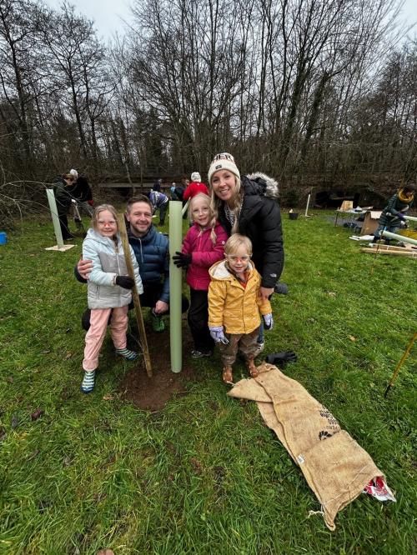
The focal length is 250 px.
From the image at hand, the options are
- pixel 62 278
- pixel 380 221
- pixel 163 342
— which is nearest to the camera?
pixel 163 342

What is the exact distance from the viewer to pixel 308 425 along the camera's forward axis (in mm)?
1951

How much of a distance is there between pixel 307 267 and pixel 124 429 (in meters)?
4.93

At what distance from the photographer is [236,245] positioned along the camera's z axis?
2025 millimetres

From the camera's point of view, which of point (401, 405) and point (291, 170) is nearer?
point (401, 405)

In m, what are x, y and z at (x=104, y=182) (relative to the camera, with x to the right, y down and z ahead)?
(-7.32, -6.67, 17.34)

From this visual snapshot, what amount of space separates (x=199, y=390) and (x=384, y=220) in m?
7.65

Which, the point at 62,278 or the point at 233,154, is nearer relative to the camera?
the point at 62,278

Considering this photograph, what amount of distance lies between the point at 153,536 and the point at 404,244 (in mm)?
8969

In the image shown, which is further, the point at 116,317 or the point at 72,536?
the point at 116,317

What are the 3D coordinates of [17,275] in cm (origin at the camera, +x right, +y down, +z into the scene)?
(-389, -4, 500)

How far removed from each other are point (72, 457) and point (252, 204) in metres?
2.36

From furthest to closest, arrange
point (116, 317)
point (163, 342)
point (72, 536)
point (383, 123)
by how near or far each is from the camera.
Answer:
point (383, 123), point (163, 342), point (116, 317), point (72, 536)

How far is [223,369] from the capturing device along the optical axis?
2.55m

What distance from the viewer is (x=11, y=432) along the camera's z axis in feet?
6.47

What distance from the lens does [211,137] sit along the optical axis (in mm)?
15859

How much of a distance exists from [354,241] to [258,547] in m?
8.31

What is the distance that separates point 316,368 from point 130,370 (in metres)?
1.99

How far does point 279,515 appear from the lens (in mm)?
1512

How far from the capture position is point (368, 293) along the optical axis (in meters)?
4.42

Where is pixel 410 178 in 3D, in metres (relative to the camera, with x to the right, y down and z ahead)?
(11.44, -5.59, 13.92)

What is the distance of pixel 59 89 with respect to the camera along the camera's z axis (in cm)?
1340

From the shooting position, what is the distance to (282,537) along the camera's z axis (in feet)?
4.68
